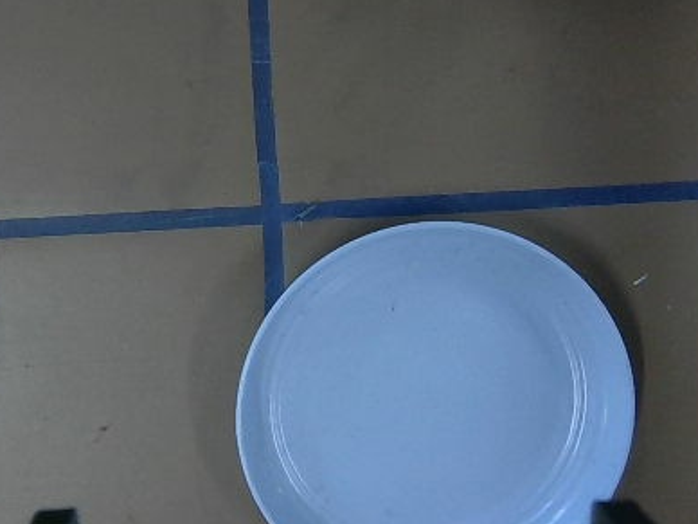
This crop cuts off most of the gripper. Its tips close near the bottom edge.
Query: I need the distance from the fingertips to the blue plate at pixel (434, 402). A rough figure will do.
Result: approximately 29 centimeters
